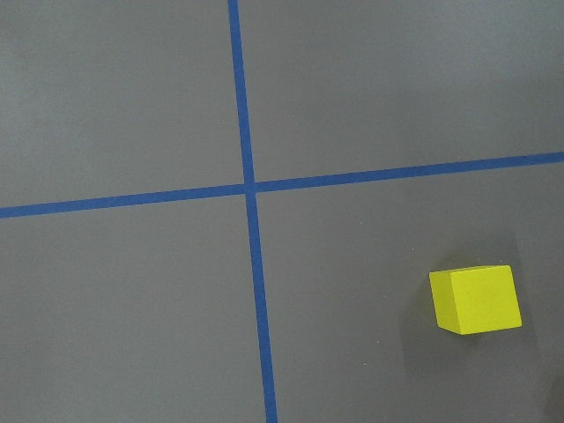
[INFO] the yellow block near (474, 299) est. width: 66 millimeters
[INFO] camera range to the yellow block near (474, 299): 330 millimeters
